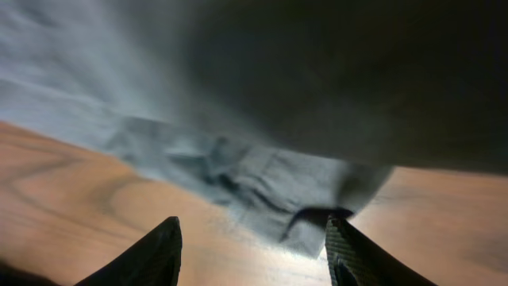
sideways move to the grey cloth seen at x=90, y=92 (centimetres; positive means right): -8.4
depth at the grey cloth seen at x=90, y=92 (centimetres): 13.3
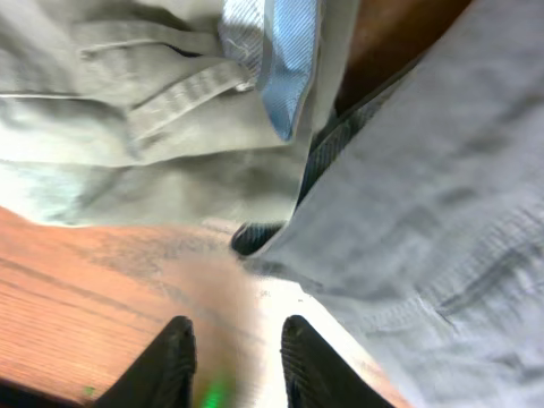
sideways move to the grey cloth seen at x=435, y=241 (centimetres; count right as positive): +9.4
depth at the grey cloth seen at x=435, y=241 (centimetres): 17.3
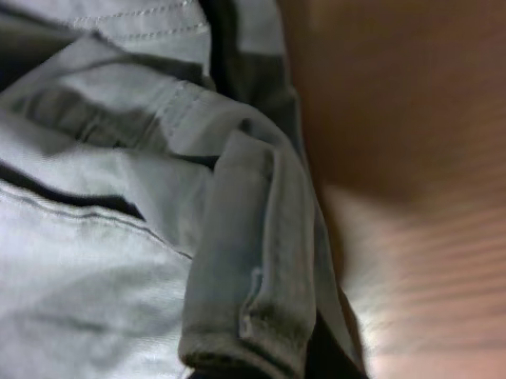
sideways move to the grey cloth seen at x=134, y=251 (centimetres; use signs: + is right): -7.3
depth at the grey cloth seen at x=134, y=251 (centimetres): 17.8
